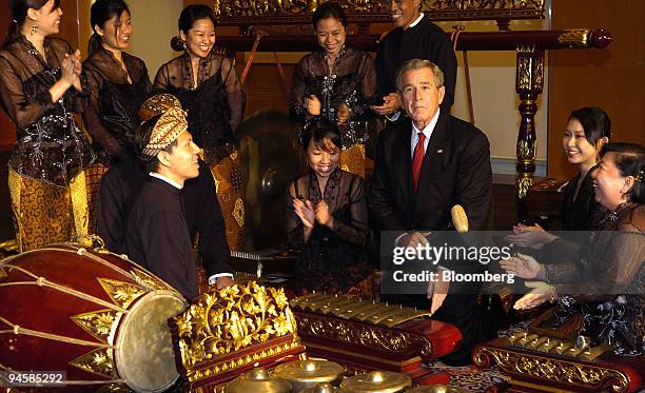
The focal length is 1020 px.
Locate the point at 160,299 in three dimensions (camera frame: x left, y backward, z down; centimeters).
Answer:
(41, -256, 26)

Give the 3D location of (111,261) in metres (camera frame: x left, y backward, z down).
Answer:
(0.56, -2.68, 0.17)

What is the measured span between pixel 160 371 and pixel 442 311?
138 cm

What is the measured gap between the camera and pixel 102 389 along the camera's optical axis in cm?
249

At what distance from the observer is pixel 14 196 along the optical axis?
4.01 metres

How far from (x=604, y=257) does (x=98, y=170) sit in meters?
2.35

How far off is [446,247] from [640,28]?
11.8 feet

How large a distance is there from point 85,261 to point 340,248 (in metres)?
1.52

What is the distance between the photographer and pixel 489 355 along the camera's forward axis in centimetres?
289

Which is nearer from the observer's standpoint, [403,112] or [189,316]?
[189,316]

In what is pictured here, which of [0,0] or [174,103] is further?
[0,0]

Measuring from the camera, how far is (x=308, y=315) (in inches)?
120

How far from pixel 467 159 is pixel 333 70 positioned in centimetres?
108

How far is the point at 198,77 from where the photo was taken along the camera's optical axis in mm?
4633

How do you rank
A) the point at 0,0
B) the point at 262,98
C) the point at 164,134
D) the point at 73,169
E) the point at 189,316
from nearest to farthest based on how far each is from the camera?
the point at 189,316 < the point at 164,134 < the point at 73,169 < the point at 262,98 < the point at 0,0

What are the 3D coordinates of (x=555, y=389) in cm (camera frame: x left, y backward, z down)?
(-64, -279, 53)

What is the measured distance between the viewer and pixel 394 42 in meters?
4.43

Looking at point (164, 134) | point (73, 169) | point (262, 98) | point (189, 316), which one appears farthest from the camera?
point (262, 98)

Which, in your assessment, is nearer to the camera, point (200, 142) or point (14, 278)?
point (14, 278)

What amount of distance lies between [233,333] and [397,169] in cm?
147

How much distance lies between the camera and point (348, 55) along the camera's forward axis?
456cm

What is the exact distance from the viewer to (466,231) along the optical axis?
3.61 meters

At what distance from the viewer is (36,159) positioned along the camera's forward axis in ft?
13.1
